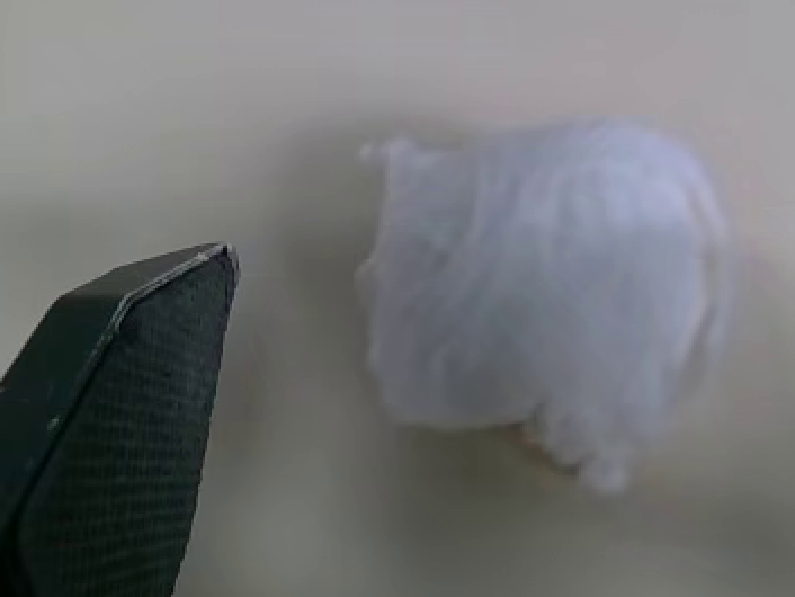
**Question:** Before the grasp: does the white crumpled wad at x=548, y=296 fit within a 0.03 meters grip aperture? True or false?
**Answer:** False.

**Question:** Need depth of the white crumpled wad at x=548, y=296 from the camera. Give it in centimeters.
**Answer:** 11.2 centimeters.

